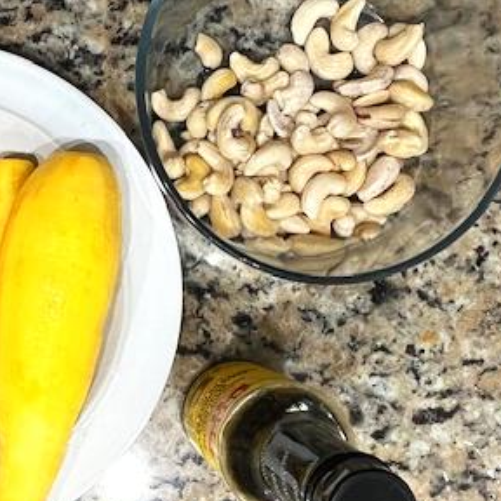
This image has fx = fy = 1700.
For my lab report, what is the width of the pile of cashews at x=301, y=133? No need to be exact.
It measures about 14 centimeters.
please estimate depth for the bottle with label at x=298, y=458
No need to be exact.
79 centimeters.
